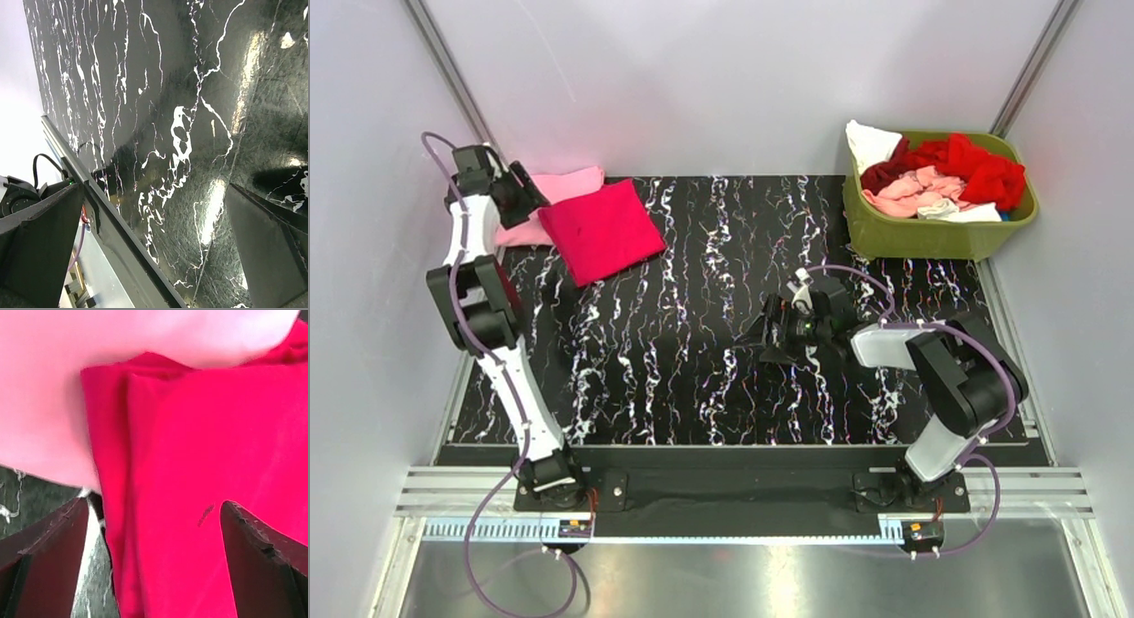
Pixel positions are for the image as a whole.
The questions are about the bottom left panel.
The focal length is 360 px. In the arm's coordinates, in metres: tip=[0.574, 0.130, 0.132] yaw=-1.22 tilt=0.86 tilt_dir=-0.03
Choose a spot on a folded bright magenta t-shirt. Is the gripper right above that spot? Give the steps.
Folded bright magenta t-shirt: at (249, 479)
Spot straight below the gripper: (108, 486)
Offset right in the image: about 0.099 m
Offset up in the image: about 0.001 m
Image right, in the arm's axes = (cos(yaw), sin(yaw)) = (cos(-1.22), sin(-1.22)) = (0.344, -0.939)
Image up, in the arm's axes = (-sin(yaw), cos(yaw)) = (0.939, 0.344)
Move = offset right * image right + offset up * image up = 0.099 * (0.344, -0.939) + 0.001 * (0.939, 0.344) = (0.035, -0.093) m
Goal = tip + move = (0.574, 0.130) + (0.035, -0.093) = (0.609, 0.037) m
Length of the move = sqrt(0.035^2 + (-0.093)^2) = 0.099 m
Lined up (within 0.02 m)? 0.099 >= 0.02, so no
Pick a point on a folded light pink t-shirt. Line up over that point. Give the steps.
Folded light pink t-shirt: at (47, 342)
Spot straight below the gripper: (108, 486)
Offset right in the image: about -0.032 m
Offset up in the image: about 0.083 m
Image right, in the arm's axes = (cos(yaw), sin(yaw)) = (cos(-1.22), sin(-1.22)) = (0.344, -0.939)
Image up, in the arm's axes = (-sin(yaw), cos(yaw)) = (0.939, 0.344)
Move = offset right * image right + offset up * image up = -0.032 * (0.344, -0.939) + 0.083 * (0.939, 0.344) = (0.067, 0.059) m
Goal = tip + move = (0.574, 0.130) + (0.067, 0.059) = (0.641, 0.189) m
Length of the move = sqrt(0.067^2 + 0.059^2) = 0.089 m
Lined up already (within 0.02 m)? 0.089 >= 0.02, so no
